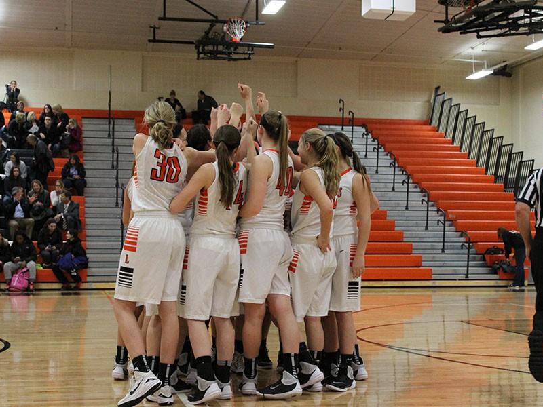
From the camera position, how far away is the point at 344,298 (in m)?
5.04

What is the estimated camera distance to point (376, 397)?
4.57 metres

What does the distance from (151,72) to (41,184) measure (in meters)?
7.07

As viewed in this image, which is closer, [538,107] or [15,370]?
[15,370]

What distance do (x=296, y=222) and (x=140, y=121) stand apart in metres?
15.9

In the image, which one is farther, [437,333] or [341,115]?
[341,115]

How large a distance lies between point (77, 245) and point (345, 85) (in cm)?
1191

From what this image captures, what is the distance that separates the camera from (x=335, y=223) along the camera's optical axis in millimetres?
5153

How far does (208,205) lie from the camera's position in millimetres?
4548

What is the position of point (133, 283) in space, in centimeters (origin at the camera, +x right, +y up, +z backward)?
(-89, -51, -434)

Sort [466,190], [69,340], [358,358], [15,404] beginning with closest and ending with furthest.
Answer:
[15,404]
[358,358]
[69,340]
[466,190]

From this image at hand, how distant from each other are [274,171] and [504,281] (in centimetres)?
1234

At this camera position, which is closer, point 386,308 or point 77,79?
point 386,308

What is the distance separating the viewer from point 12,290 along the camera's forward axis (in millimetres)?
13163

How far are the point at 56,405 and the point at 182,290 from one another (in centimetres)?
107

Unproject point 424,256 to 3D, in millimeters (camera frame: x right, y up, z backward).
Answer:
(3657, -1273, -16248)

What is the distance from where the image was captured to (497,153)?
21131 millimetres

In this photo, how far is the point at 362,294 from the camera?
43.5 ft

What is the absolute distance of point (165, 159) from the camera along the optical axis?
4454mm

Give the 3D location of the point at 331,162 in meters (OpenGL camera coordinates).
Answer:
(0.43, 0.29, -4.85)

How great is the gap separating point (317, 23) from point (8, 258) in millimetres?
10094

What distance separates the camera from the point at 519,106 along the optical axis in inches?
912

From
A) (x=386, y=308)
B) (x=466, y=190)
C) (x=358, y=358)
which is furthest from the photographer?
(x=466, y=190)
